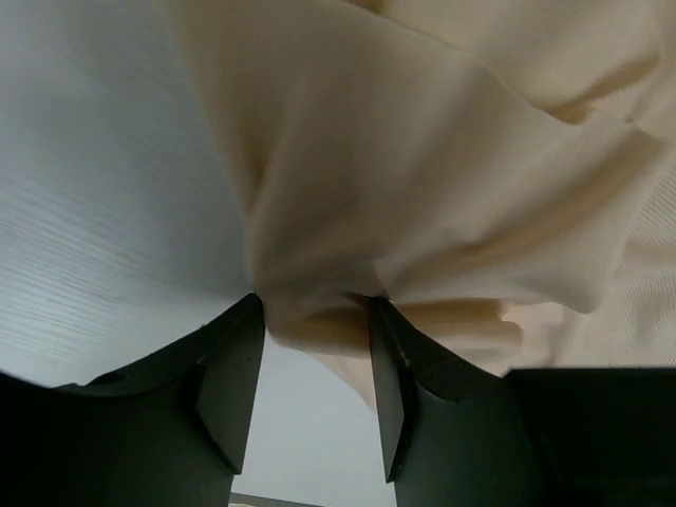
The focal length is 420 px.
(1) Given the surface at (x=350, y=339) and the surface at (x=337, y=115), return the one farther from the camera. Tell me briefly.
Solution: Looks like the surface at (x=350, y=339).
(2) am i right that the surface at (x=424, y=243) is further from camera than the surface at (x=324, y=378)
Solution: No
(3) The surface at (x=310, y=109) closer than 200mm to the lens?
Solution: Yes
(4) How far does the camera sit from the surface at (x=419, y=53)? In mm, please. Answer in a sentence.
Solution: The camera is 87mm from the surface at (x=419, y=53).
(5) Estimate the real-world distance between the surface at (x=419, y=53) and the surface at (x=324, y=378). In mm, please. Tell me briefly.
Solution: Roughly 158mm.
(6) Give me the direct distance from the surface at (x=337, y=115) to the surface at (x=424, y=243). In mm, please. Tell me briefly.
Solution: Just about 46mm.
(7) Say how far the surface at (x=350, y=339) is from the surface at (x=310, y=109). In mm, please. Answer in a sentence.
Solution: That's roughly 87mm.
